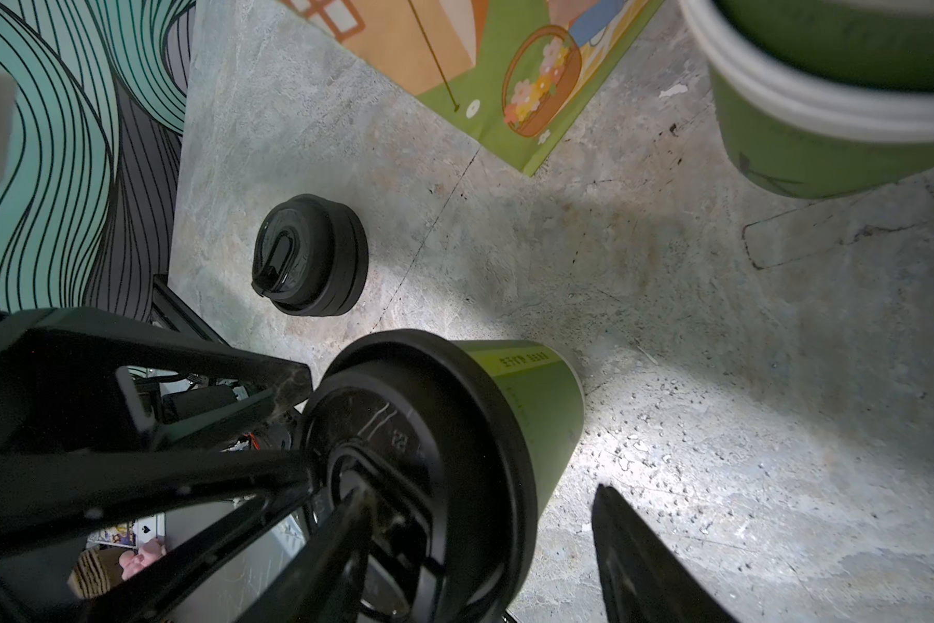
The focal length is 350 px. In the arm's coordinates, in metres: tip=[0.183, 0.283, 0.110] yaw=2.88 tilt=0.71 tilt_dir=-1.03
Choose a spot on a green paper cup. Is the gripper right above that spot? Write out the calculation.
Green paper cup: pixel (888, 133)
Going straight down, the gripper lands at: (479, 507)
Offset right in the picture ≈ 0.076 m
Offset up in the picture ≈ 0.077 m
Picture right, in the arm's axes = (cos(yaw), sin(yaw)) = (cos(2.88), sin(2.88)) = (-0.966, 0.259)
Picture up, in the arm's axes = (-sin(yaw), cos(yaw)) = (-0.259, -0.966)
Move = offset right × picture right + offset up × picture up = 0.076 × (-0.966, 0.259) + 0.077 × (-0.259, -0.966) = (-0.093, -0.055) m
Target = tip + move = (0.183, 0.283) + (-0.093, -0.055) = (0.090, 0.228) m
Length of the move = √((-0.093)² + (-0.055)²) = 0.108 m
Lined up (within 0.02 m)? 0.108 ≥ 0.02, so no
